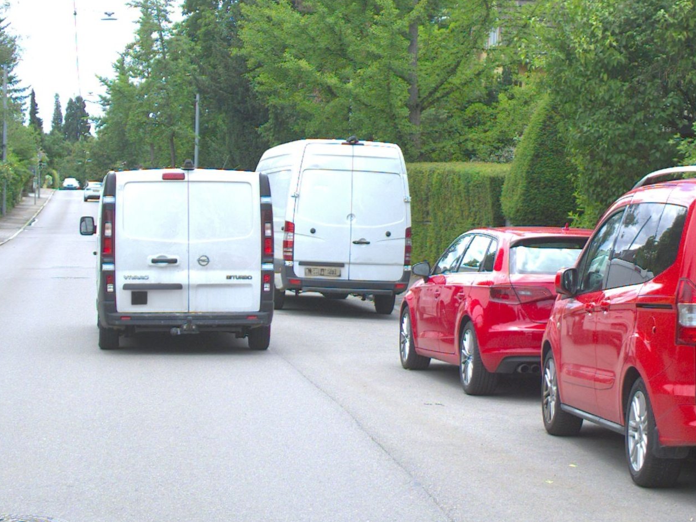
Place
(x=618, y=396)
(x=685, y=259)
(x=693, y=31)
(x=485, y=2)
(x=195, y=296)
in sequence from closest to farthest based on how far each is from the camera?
(x=685, y=259) → (x=618, y=396) → (x=195, y=296) → (x=693, y=31) → (x=485, y=2)

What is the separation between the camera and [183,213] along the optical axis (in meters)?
19.2

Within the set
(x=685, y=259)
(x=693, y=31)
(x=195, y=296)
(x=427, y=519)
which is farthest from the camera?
(x=693, y=31)

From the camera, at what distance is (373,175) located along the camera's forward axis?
91.8 feet

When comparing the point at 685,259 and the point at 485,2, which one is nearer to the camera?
the point at 685,259

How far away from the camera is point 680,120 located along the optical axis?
24.7 metres

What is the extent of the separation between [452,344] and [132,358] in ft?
11.6

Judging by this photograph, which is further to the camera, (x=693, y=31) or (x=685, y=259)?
(x=693, y=31)

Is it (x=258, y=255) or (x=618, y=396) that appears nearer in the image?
(x=618, y=396)

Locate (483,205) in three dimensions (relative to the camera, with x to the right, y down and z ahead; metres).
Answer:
(2.47, -1.00, 34.59)

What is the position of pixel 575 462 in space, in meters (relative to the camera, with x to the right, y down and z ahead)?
(1.38, 1.21, 11.58)

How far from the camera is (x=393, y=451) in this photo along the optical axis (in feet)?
38.9

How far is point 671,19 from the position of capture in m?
24.8

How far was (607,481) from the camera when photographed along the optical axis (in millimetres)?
10599

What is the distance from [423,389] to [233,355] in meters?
3.70

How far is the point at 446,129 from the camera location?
48.6 m

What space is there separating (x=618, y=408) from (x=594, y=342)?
2.55 feet

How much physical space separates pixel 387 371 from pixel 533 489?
294 inches

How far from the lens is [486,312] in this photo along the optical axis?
15.6 m

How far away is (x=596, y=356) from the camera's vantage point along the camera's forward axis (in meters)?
11.9

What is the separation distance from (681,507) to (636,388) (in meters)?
1.05

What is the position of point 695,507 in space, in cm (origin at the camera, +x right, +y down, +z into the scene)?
(178, 126, 978)

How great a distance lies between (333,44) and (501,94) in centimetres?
518
